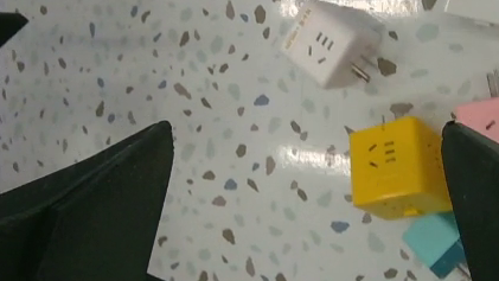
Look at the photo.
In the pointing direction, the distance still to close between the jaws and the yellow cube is eight centimetres.
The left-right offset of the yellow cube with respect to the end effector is six centimetres to the right.
